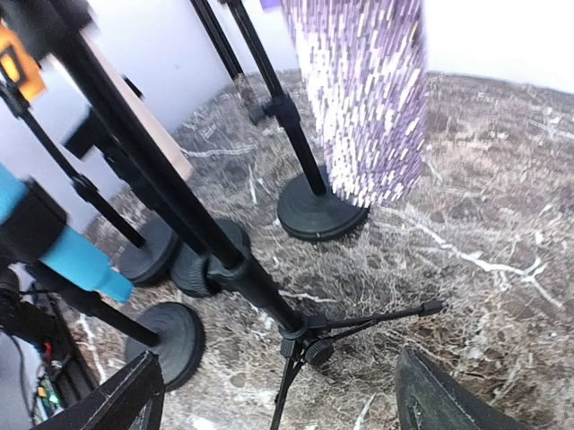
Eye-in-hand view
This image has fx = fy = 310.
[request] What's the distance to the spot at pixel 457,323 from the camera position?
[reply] ~22.2 centimetres.
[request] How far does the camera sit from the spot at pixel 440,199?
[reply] ~30.7 centimetres.
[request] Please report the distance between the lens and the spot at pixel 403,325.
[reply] ~24.1 centimetres.
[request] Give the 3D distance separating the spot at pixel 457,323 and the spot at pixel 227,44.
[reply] ~82.7 centimetres.
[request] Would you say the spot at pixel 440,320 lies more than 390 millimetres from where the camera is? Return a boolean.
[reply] False
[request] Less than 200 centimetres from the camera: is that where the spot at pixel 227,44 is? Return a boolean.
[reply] True
